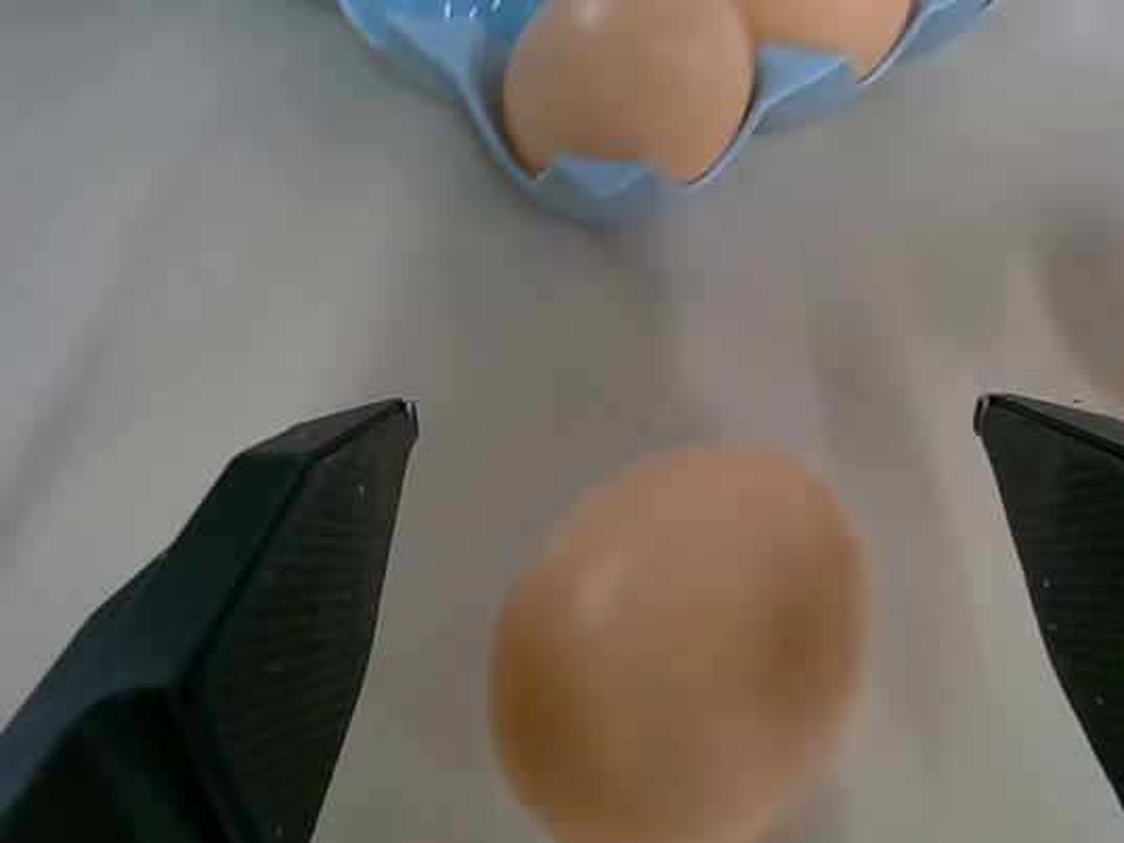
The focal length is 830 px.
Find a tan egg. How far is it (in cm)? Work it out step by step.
Position in the image: (632, 66)
Opposite edges: (510, 59), (751, 76)
Size in the image = √((751 - 510)² + (76 - 59)²) = 242 px
Actual size ≈ 4.7 cm
Depth = focal length · actual size / size in the image = 830 · 4.7 / 242 = 16.1 cm
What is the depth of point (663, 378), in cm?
15.3
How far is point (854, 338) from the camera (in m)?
0.161
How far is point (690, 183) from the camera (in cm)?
16.5
